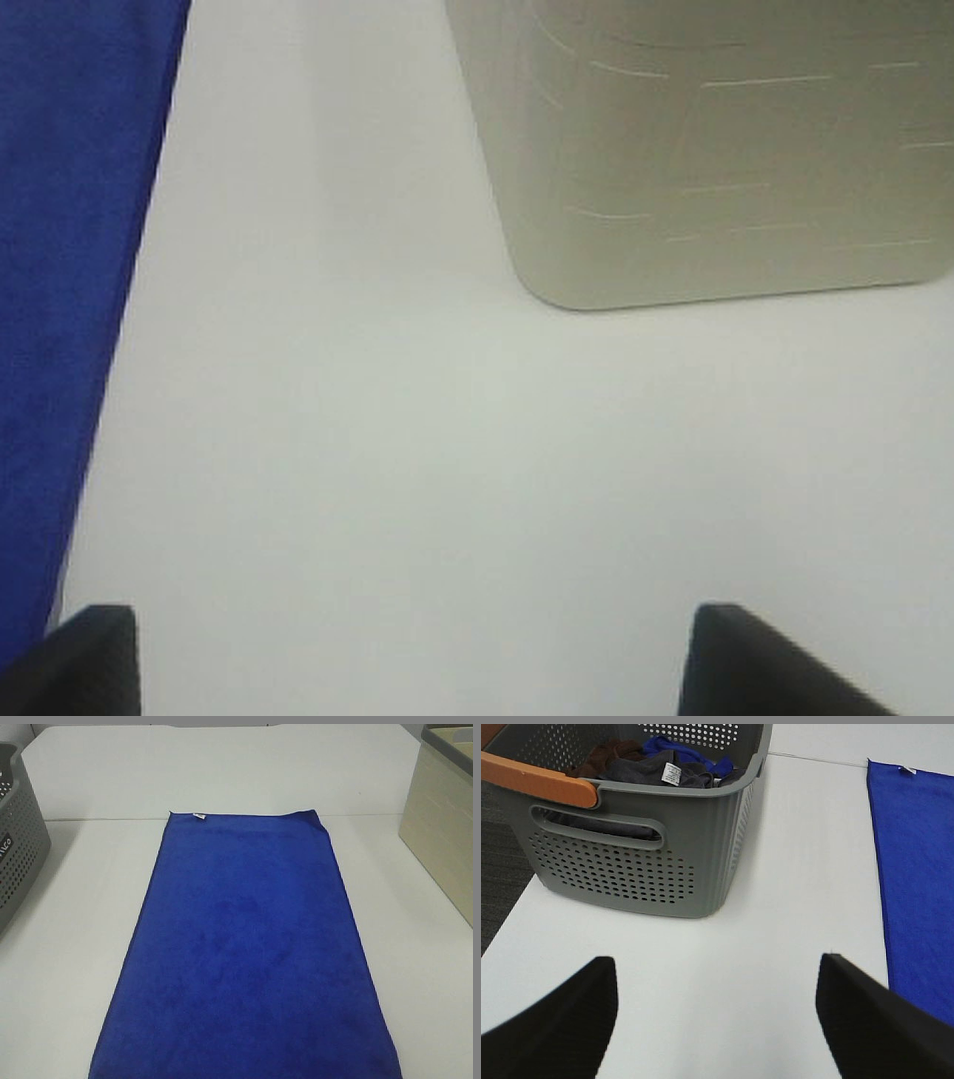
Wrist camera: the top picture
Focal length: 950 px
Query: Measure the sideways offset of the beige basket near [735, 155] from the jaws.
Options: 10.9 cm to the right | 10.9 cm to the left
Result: 10.9 cm to the right
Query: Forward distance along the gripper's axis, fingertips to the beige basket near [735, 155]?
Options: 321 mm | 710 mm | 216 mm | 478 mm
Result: 216 mm
